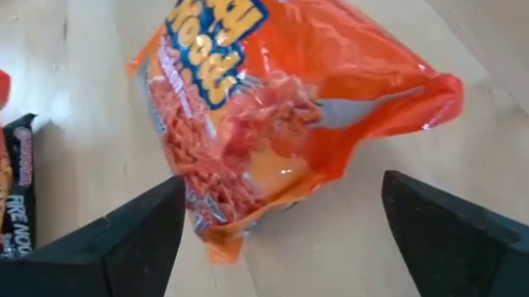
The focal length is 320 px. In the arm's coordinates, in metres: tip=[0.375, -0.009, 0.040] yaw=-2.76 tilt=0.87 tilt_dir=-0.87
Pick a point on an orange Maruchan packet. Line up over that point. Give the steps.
Orange Maruchan packet: pixel (278, 79)
Going straight down, the gripper lands at: (285, 194)
Error right in the picture ≈ 0.005 m, ignoring height (the point only appears left of the landing spot because of the viewpoint)
Error up in the picture ≈ 0.032 m
Picture right, in the arm's axes = (cos(yaw), sin(yaw)) = (cos(-2.76), sin(-2.76)) = (-0.928, -0.372)
Picture up, in the arm's axes = (-sin(yaw), cos(yaw)) = (0.372, -0.928)
Move = error right × picture right + error up × picture up = 0.005 × (-0.928, -0.372) + 0.032 × (0.372, -0.928) = (0.007, -0.032) m
Target = tip + move = (0.375, -0.009) + (0.007, -0.032) = (0.382, -0.041) m
Length of the move = √(0.007² + (-0.032)²) = 0.033 m
Lined up already (within 0.02 m)? 0.033 ≥ 0.02, so no
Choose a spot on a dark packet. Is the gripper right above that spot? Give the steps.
Dark packet: pixel (18, 243)
Going straight down, the gripper lands at: (285, 194)
Error right in the picture ≈ -0.158 m
Error up in the picture ≈ -0.008 m
Picture right, in the arm's axes = (cos(yaw), sin(yaw)) = (cos(-2.76), sin(-2.76)) = (-0.928, -0.372)
Picture up, in the arm's axes = (-sin(yaw), cos(yaw)) = (0.372, -0.928)
Move = error right × picture right + error up × picture up = -0.158 × (-0.928, -0.372) + (-0.008) × (0.372, -0.928) = (0.144, 0.066) m
Target = tip + move = (0.375, -0.009) + (0.144, 0.066) = (0.519, 0.057) m
Length of the move = √(0.144² + 0.066²) = 0.158 m
Lined up (within 0.02 m)? 0.158 ≥ 0.02, so no
